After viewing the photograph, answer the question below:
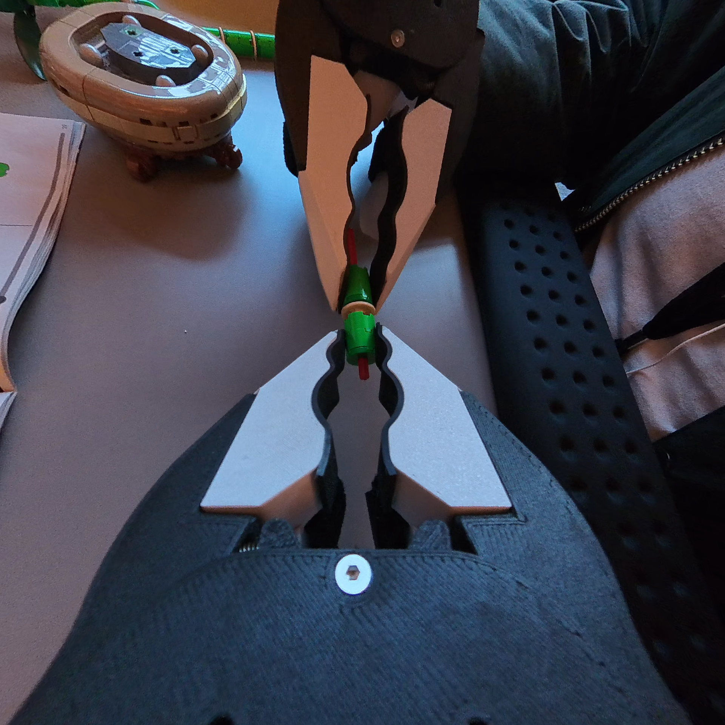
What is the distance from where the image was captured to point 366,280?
0.520 ft

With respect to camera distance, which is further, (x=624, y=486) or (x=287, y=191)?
(x=287, y=191)

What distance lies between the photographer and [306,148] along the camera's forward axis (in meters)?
0.129

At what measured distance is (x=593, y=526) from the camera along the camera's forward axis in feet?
0.525

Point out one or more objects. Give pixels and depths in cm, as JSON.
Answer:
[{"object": "black perforated mat", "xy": [557, 333], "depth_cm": 20.8}, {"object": "long green stem", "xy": [243, 41], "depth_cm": 26.6}, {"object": "red axle", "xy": [364, 370], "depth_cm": 14.4}]

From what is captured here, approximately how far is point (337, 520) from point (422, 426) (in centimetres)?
9.5

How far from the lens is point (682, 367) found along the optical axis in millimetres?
197

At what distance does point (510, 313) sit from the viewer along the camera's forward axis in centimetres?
20.8

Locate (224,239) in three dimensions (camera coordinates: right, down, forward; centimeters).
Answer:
(-9.0, -8.0, 19.9)

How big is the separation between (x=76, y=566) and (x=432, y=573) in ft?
0.501

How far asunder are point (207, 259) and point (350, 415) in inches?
5.19

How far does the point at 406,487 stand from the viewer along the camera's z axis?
6.9 cm

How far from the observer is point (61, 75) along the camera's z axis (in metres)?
0.155

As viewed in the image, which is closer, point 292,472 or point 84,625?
point 84,625

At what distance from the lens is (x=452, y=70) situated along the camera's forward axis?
0.138 m

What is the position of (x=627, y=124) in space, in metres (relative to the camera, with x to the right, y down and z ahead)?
(0.225, -0.203, 0.259)

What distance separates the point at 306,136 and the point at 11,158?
0.200 metres

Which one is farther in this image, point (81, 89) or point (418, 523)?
point (81, 89)
